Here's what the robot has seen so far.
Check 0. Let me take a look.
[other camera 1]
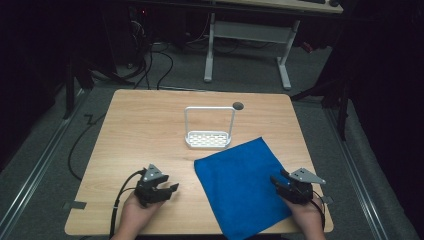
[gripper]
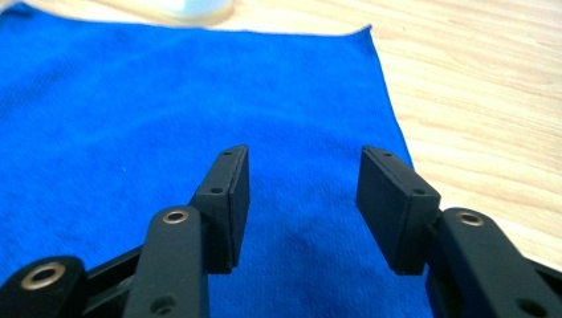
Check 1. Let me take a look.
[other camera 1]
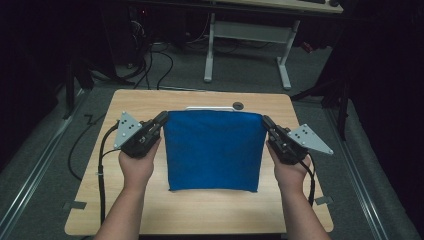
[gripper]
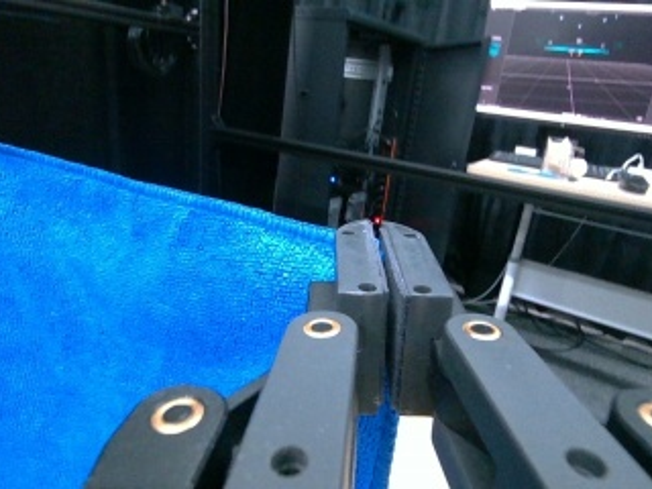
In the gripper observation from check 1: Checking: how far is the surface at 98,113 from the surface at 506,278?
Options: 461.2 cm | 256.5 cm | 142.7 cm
142.7 cm
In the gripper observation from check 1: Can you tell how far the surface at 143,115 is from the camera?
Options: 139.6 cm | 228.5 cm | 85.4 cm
139.6 cm
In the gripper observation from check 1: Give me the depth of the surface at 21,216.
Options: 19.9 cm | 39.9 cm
19.9 cm
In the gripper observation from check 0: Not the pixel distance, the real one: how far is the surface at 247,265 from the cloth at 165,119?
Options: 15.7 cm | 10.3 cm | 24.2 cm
10.3 cm
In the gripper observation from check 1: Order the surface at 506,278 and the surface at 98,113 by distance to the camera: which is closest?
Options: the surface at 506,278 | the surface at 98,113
the surface at 98,113
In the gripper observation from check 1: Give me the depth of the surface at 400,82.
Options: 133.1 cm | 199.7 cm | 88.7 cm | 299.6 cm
199.7 cm
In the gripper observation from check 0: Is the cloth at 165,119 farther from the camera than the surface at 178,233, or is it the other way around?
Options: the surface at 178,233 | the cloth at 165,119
the cloth at 165,119
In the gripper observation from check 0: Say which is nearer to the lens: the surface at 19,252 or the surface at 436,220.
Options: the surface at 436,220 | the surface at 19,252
the surface at 436,220
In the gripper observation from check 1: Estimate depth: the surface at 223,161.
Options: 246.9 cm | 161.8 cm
161.8 cm
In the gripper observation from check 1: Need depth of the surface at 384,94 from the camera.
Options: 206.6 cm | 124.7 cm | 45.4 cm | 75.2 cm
206.6 cm
